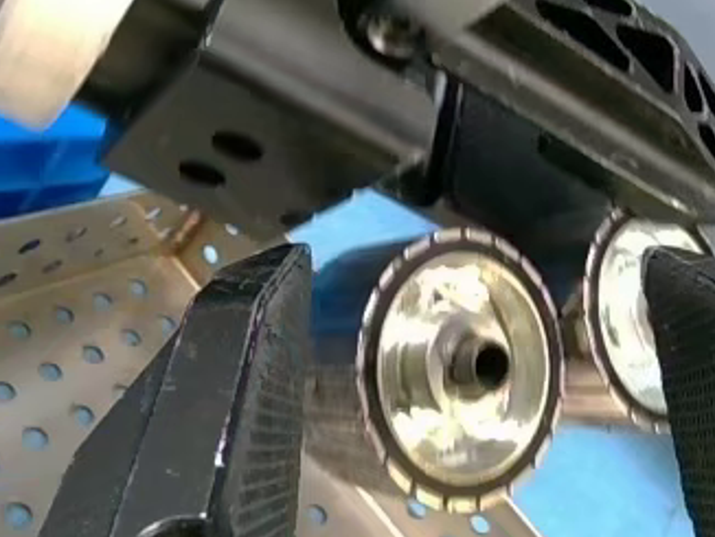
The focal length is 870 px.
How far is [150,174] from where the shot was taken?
11.3 cm

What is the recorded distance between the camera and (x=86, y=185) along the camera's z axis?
239 millimetres

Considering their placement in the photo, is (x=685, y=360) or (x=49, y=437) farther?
(x=49, y=437)

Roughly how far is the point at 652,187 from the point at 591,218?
1.1 cm

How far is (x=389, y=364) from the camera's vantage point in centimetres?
12.4

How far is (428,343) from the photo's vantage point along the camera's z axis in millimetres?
127

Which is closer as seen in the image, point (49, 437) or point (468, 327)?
point (468, 327)

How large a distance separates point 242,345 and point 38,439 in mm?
164

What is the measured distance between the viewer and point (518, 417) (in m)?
0.13

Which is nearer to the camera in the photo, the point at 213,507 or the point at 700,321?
the point at 213,507

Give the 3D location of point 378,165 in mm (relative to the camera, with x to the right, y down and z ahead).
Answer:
(3, -13, 105)

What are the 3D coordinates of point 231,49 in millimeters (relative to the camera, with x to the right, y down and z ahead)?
(-13, -23, 90)

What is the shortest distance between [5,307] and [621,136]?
0.586ft

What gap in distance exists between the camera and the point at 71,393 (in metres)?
0.23

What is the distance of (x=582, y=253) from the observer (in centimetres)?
13.4

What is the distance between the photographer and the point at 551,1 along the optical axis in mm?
114

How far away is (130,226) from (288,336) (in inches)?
7.16

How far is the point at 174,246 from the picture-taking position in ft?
0.93

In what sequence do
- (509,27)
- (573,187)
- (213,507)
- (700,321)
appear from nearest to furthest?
(213,507), (700,321), (509,27), (573,187)

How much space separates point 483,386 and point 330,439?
0.03m

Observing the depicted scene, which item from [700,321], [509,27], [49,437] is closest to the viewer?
[700,321]

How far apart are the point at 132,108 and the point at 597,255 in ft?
0.24

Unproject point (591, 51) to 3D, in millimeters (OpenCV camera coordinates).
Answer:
(33, -30, 117)
